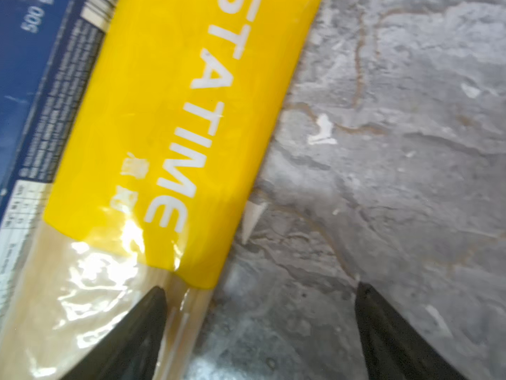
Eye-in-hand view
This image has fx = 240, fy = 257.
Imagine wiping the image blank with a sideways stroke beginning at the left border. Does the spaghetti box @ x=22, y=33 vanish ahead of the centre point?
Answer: yes
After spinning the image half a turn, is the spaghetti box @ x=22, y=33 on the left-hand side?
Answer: no
